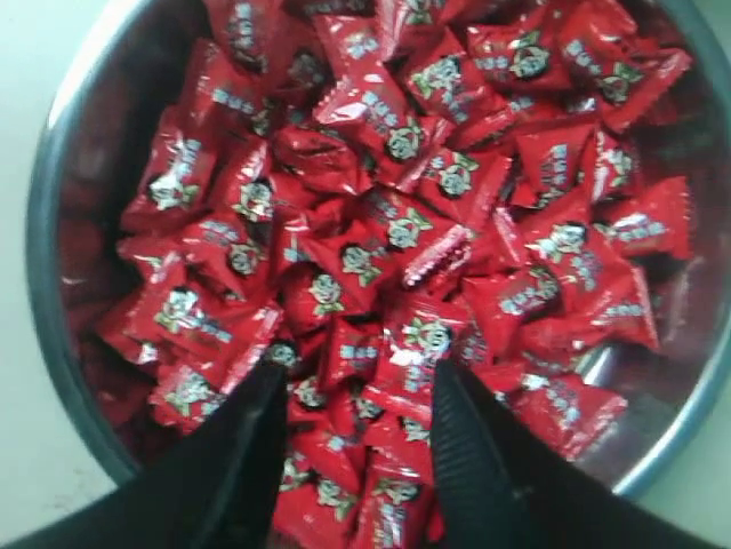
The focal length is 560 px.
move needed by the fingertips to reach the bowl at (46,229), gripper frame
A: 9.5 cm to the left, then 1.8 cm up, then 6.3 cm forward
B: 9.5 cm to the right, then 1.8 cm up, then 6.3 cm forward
A
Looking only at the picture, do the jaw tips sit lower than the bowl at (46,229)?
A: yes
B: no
A
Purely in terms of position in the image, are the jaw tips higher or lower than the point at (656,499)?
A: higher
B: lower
A
